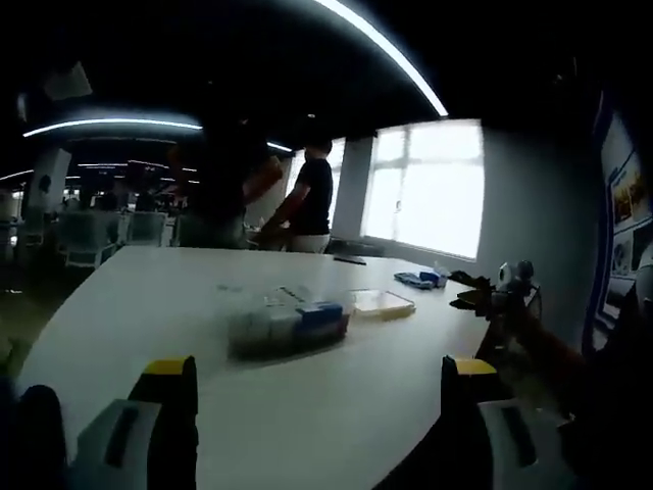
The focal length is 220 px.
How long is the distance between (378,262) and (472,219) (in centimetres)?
149.9

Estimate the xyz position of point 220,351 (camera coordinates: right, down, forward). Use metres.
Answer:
(-0.147, 0.135, 0.264)

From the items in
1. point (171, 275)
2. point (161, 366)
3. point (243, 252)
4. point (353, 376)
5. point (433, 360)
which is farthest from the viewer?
point (243, 252)

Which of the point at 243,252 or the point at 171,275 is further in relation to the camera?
the point at 243,252

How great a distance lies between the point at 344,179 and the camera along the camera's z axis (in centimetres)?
382.1

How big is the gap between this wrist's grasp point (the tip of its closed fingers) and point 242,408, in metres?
0.143

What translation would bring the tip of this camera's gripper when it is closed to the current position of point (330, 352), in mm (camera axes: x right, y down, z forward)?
(13, 101, 198)

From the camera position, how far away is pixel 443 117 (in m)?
2.156

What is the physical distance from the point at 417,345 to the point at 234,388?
1.102ft

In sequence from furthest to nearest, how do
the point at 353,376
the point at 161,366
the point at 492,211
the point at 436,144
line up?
the point at 436,144, the point at 492,211, the point at 353,376, the point at 161,366

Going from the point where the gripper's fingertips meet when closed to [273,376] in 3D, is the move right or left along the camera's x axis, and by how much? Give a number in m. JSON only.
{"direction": "left", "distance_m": 0.061}

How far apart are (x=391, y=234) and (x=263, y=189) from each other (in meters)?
2.219

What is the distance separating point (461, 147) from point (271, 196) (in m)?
4.235

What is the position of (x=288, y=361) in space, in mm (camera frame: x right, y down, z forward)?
(-50, 148, 279)

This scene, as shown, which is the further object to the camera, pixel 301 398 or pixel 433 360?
pixel 433 360

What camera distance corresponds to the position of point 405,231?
111.32 inches

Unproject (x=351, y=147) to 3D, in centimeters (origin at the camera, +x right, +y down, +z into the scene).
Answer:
(52.9, -206.9, 366.5)

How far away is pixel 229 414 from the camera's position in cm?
15.9

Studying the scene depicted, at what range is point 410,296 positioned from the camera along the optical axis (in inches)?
29.44

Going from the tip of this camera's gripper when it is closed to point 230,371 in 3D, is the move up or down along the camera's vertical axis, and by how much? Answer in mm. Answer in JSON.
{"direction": "down", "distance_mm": 95}

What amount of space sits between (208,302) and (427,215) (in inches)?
108.28

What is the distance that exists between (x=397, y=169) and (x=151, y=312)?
3.293 meters

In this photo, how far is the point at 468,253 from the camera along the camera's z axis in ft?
6.873

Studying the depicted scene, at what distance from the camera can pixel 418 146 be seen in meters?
2.582

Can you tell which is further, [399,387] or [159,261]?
[159,261]

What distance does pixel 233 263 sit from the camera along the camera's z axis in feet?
2.669

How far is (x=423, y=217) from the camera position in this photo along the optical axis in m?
2.589
